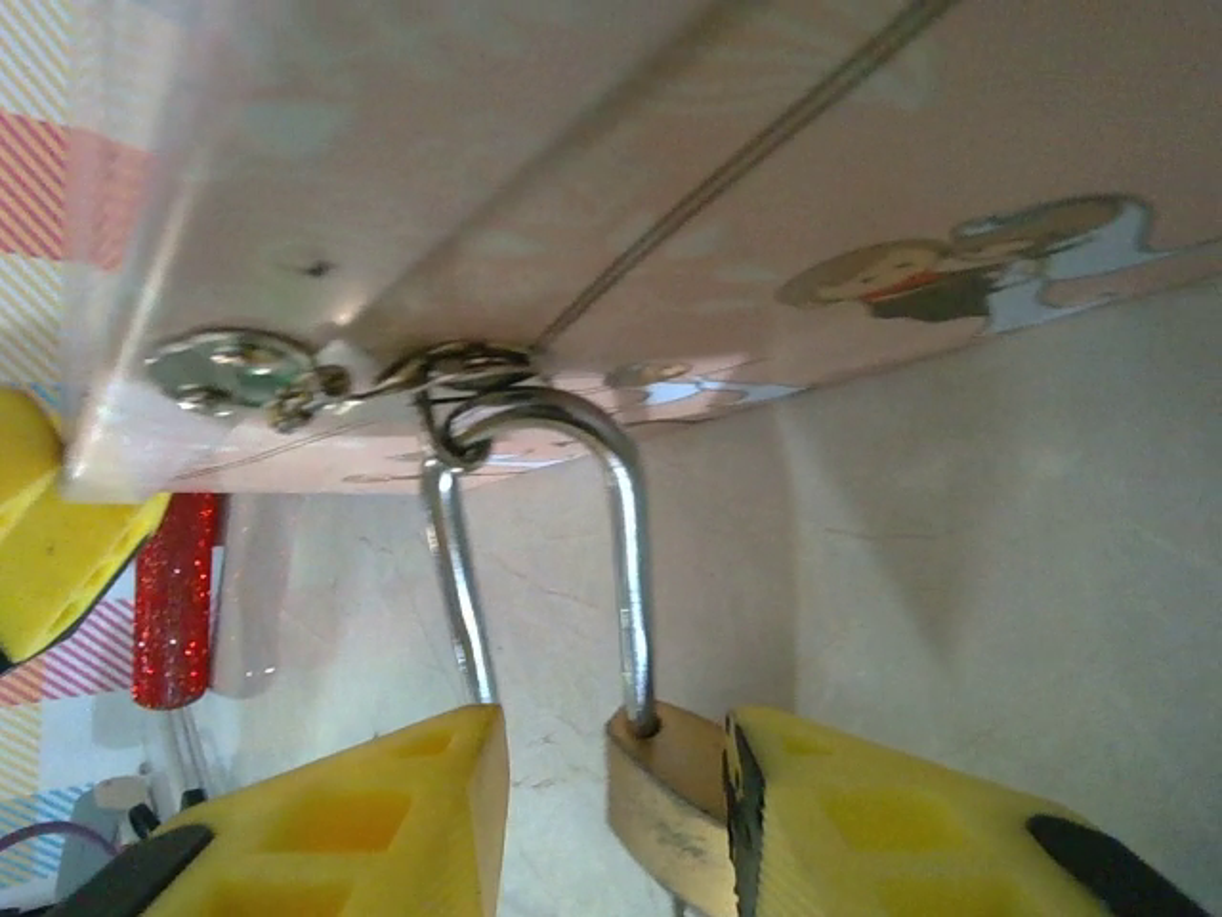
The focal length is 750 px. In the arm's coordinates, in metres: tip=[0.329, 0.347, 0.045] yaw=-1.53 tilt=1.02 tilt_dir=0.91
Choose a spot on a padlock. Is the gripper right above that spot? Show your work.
Padlock: at (669, 805)
Going straight down, the gripper lands at: (708, 724)
Error right in the image ~ 0.000 m
Error up in the image ~ -0.009 m
Image right, in the arm's axes = (cos(yaw), sin(yaw)) = (cos(-1.53), sin(-1.53)) = (0.041, -0.999)
Image up, in the arm's axes = (-sin(yaw), cos(yaw)) = (0.999, 0.041)
Move = error right * image right + error up * image up = 0.000 * (0.041, -0.999) + (-0.009) * (0.999, 0.041) = (-0.009, 0.000) m
Target = tip + move = (0.329, 0.347) + (-0.009, 0.000) = (0.320, 0.347) m
Distance to move = sqrt((-0.009)**2 + 0.000**2) = 0.009 m
Lined up (within 0.02 m)? 0.009 < 0.02, so yes
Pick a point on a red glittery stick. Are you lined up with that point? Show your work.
Red glittery stick: at (178, 595)
Going straight down, the gripper lands at: (708, 724)
Error right in the image ~ -0.401 m
Error up in the image ~ 0.004 m
Image right, in the arm's axes = (cos(yaw), sin(yaw)) = (cos(-1.53), sin(-1.53)) = (0.041, -0.999)
Image up, in the arm's axes = (-sin(yaw), cos(yaw)) = (0.999, 0.041)
Move = error right * image right + error up * image up = -0.401 * (0.041, -0.999) + 0.004 * (0.999, 0.041) = (-0.012, 0.401) m
Target = tip + move = (0.329, 0.347) + (-0.012, 0.401) = (0.317, 0.748) m
Distance to move = sqrt((-0.012)**2 + 0.401**2) = 0.401 m
Lined up (within 0.02 m)? 0.401 >= 0.02, so no
